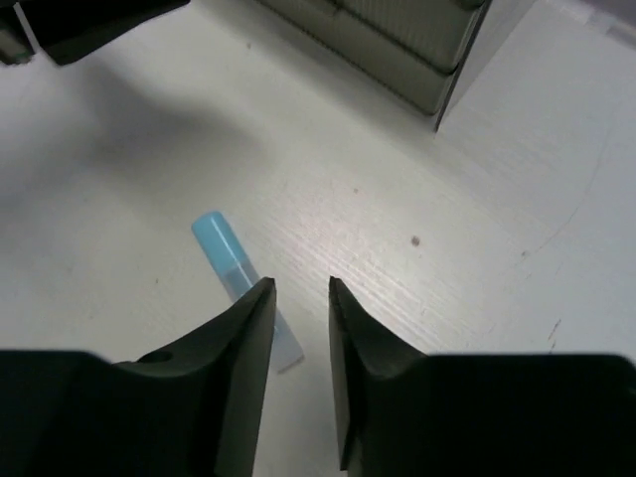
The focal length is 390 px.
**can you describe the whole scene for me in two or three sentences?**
a slim light blue and greyish stick-like object, maybe a marker, lies on a pale, slightly marked surface. two black gripper fingers reach in from the bottom of the view, partly in front of it. a greyish boxy object sits at the top, and something dark pokes in at the top left.

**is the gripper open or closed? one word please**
open

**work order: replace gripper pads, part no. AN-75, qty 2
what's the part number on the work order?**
AN-75

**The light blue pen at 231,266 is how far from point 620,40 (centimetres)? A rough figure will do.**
33 centimeters

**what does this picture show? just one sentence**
it's a close view from a gripper with black fingers over a pale surface where a light blue and grey marker-like object is lying.

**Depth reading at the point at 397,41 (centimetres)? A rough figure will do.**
23 centimeters

